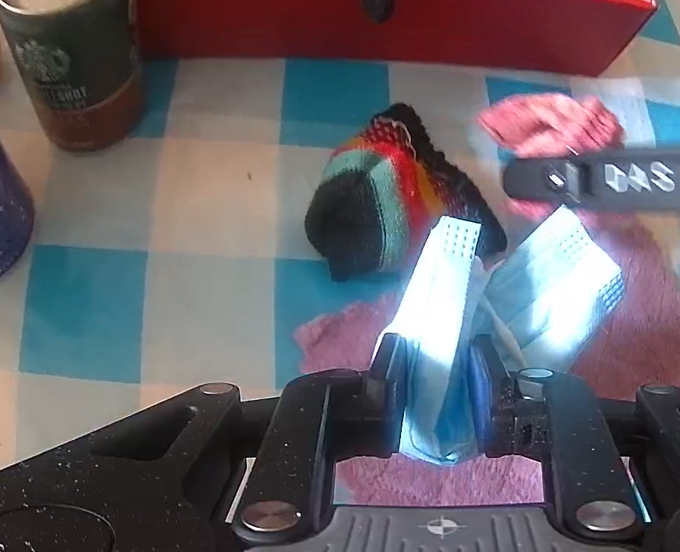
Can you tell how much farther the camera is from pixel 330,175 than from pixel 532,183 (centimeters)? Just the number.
5
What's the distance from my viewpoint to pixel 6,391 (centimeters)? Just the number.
20
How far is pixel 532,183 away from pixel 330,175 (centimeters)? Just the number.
8
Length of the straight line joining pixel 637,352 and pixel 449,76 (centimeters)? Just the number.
18
